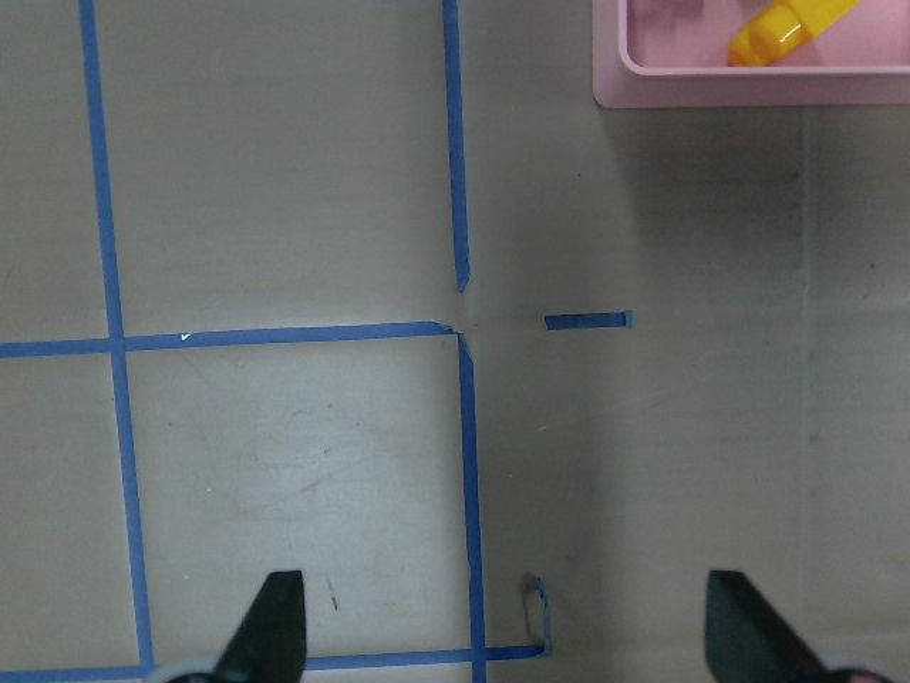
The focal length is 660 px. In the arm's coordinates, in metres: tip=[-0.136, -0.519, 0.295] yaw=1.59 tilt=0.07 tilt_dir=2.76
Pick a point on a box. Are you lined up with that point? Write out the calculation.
Box: pixel (711, 88)
Going straight down, the gripper lands at: (468, 404)
Offset right in the picture ≈ 0.150 m
Offset up in the picture ≈ 0.196 m
Picture right, in the arm's axes = (cos(yaw), sin(yaw)) = (cos(1.59), sin(1.59)) = (-0.019, 1.000)
Picture up, in the arm's axes = (-sin(yaw), cos(yaw)) = (-1.000, -0.019)
Move = offset right × picture right + offset up × picture up = 0.150 × (-0.019, 1.000) + 0.196 × (-1.000, -0.019) = (-0.199, 0.146) m
Target = tip + move = (-0.136, -0.519) + (-0.199, 0.146) = (-0.335, -0.373) m
Length of the move = √((-0.199)² + 0.146²) = 0.247 m
Lined up (within 0.02 m)? 0.247 ≥ 0.02, so no
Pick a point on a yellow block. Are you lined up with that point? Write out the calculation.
Yellow block: pixel (789, 32)
Going straight down, the gripper lands at: (468, 404)
Offset right in the picture ≈ 0.196 m
Offset up in the picture ≈ 0.228 m
Picture right, in the arm's axes = (cos(yaw), sin(yaw)) = (cos(1.59), sin(1.59)) = (-0.019, 1.000)
Picture up, in the arm's axes = (-sin(yaw), cos(yaw)) = (-1.000, -0.019)
Move = offset right × picture right + offset up × picture up = 0.196 × (-0.019, 1.000) + 0.228 × (-1.000, -0.019) = (-0.232, 0.192) m
Target = tip + move = (-0.136, -0.519) + (-0.232, 0.192) = (-0.368, -0.327) m
Length of the move = √((-0.232)² + 0.192²) = 0.301 m
Lined up (within 0.02 m)? 0.301 ≥ 0.02, so no
